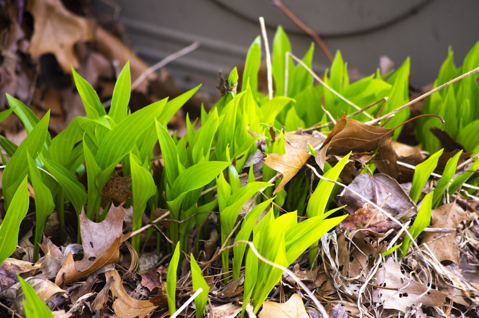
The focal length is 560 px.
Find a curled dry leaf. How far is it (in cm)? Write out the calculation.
Location: (95, 246)
Edges: (60, 284), (124, 209)
Size in the image = √((124 − 60)² + (284 − 209)²) = 99 px
Actual size ≈ 10.3 cm
Depth = focal length × actual size / size in the image = 560 × 10.3 / 99 = 58.3 cm
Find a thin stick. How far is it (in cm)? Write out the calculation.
Location: (326, 85)
Edges: (286, 52), (373, 119)
Size in the image = √((373 − 286)² + (119 − 52)²) = 110 px
Actual size ≈ 14.5 cm
Depth = focal length × actual size / size in the image = 560 × 14.5 / 110 = 73.8 cm
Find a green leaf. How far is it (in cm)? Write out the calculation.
Location: (40, 203)
Edges: (28, 153), (37, 260)
Size in the image = √((37 − 28)² + (260 − 153)²) = 107 px
Actual size ≈ 10.9 cm
Depth = focal length × actual size / size in the image = 560 × 10.9 / 107 = 57.0 cm
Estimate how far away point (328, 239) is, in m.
0.602
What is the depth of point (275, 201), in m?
0.628
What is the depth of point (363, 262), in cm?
60.6
